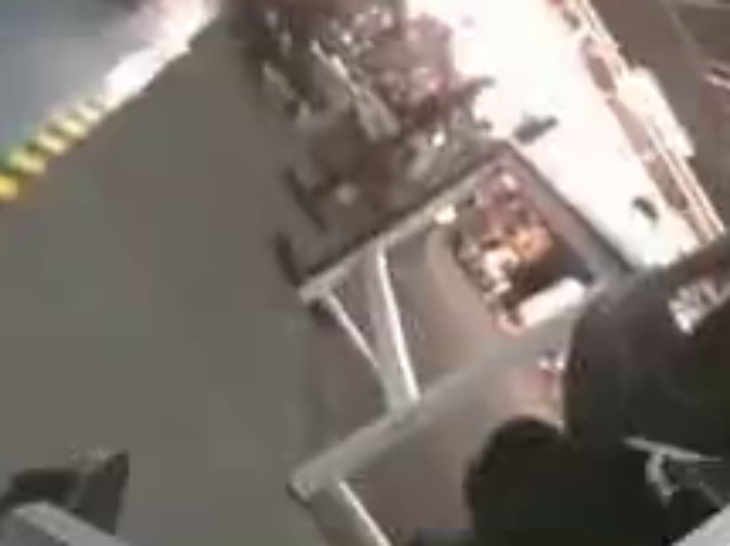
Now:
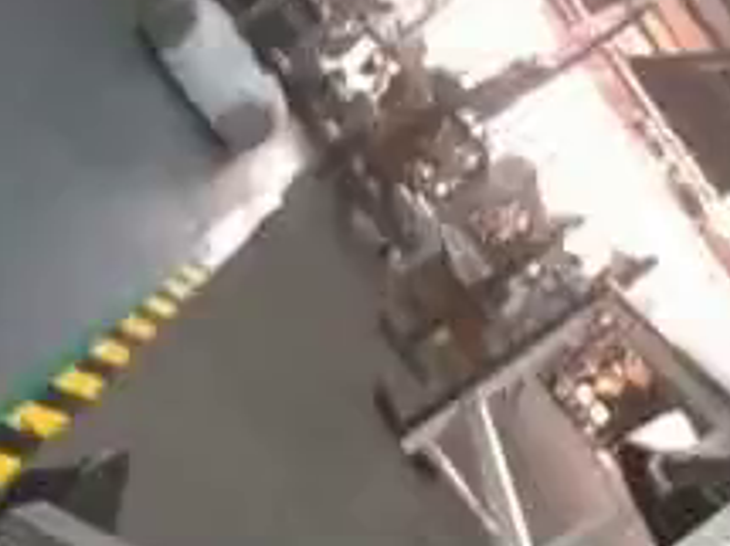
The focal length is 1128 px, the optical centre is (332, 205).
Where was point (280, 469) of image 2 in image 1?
[170, 311]
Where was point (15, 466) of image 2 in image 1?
out of view
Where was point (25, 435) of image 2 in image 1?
out of view
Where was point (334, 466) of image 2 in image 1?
[227, 311]
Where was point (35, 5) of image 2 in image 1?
out of view
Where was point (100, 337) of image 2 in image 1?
out of view
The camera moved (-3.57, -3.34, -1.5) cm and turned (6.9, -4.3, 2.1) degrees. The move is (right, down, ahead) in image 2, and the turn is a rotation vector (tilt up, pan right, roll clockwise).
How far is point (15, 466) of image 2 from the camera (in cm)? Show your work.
In image 1: out of view, so can't triangulate
Estimated depth ≈ 125.3 cm
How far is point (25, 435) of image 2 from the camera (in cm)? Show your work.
In image 1: out of view, so can't triangulate
Estimated depth ≈ 132.0 cm
